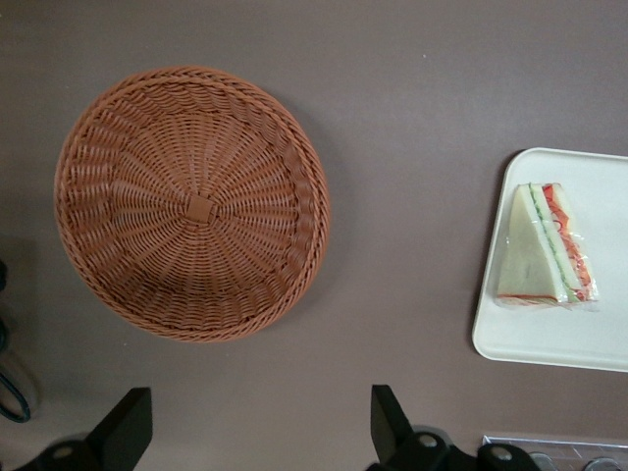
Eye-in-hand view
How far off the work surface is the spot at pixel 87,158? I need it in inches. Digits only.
1.6
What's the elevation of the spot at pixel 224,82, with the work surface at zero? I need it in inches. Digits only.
2.2
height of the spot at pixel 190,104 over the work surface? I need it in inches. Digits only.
1.0
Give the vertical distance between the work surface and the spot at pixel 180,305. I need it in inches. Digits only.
0.9
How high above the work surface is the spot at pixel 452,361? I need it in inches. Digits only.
0.0
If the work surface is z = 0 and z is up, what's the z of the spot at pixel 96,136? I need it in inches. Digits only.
1.7
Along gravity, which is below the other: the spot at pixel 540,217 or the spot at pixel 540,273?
spot at pixel 540,217
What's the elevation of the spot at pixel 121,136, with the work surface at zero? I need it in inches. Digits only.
0.9
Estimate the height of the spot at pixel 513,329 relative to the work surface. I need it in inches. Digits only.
0.0
